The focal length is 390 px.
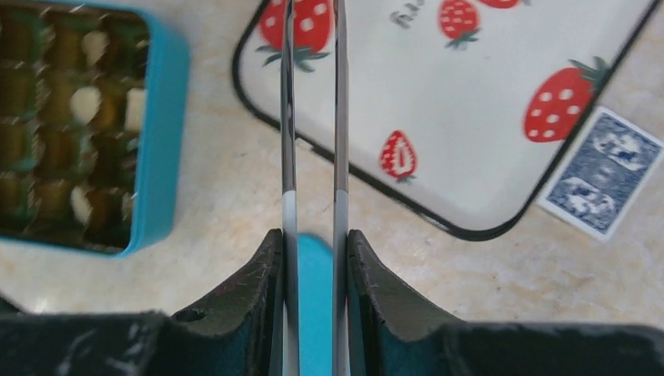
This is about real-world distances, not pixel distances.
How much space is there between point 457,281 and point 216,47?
0.934 ft

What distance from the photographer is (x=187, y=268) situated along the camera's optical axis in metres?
0.346

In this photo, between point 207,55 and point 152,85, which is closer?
point 152,85

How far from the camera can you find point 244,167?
1.103 feet

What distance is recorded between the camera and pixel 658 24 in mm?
313

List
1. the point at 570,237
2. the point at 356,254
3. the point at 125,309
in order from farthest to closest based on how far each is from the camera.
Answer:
the point at 125,309
the point at 570,237
the point at 356,254

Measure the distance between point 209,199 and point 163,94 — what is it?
0.315 ft

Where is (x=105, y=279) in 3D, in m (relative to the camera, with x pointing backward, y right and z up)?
(-0.350, -0.203, -0.082)

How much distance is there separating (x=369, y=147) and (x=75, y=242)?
240 mm

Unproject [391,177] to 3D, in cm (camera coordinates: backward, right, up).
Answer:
(-32.7, 5.0, 0.9)

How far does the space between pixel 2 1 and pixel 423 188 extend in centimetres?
34.8

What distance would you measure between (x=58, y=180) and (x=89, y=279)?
0.318 feet

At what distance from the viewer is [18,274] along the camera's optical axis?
0.353 metres

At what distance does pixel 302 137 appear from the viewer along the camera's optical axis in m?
0.325

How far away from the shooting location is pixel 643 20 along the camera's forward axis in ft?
0.979

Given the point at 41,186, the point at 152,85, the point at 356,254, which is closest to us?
the point at 356,254

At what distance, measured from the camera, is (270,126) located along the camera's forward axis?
33.0 centimetres

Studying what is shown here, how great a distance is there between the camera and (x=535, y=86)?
0.318 metres

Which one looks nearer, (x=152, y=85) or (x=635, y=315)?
(x=152, y=85)

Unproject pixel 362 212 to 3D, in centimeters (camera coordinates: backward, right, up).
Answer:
(-33.5, 2.6, -2.1)

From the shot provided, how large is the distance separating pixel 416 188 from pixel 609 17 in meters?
0.206

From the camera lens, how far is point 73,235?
12.03 inches
